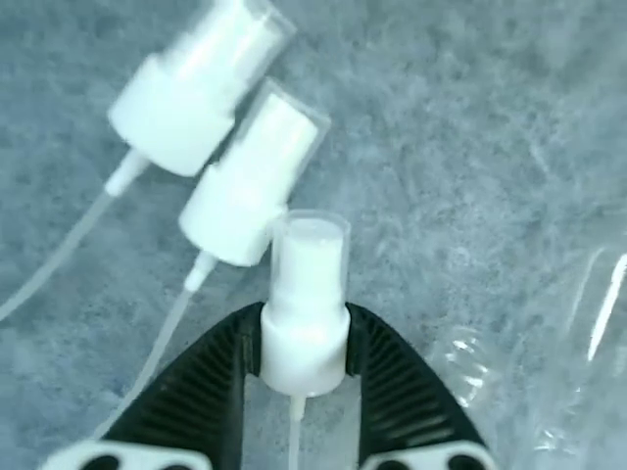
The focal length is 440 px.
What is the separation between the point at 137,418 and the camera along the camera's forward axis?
0.08 m

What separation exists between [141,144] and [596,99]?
0.346 ft

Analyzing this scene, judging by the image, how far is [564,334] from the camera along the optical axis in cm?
13.8

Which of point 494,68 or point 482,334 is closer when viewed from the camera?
point 494,68

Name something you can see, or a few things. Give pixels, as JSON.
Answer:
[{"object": "clear bottle", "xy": [549, 372]}]

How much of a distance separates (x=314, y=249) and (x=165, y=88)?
0.151 ft

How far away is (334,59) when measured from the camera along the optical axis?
0.10 m

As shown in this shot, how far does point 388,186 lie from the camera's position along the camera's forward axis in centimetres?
11.8

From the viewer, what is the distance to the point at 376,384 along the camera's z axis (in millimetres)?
95

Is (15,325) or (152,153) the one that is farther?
(15,325)

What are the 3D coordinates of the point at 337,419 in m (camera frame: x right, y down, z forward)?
(0.005, 0.065, 0.156)

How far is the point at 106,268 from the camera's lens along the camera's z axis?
0.13 m

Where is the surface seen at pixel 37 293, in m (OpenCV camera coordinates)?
(-0.088, 0.018, 0.135)

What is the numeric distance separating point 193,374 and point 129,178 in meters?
0.05

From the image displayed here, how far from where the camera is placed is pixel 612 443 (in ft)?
0.52

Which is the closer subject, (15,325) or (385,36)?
(385,36)

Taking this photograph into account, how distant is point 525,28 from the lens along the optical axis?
0.329 feet
